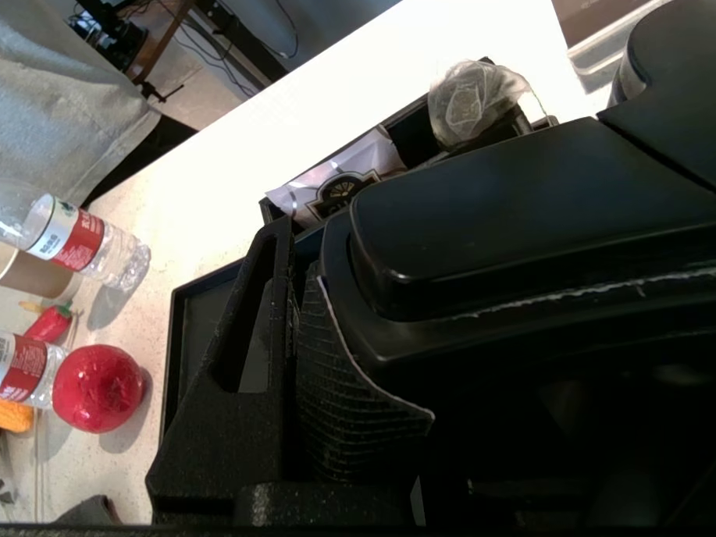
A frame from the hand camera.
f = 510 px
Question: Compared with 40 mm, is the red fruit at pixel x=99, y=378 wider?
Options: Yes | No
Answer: Yes

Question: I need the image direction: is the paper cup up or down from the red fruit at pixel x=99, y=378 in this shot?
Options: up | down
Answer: up

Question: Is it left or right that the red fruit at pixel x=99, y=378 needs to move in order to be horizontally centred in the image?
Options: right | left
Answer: right

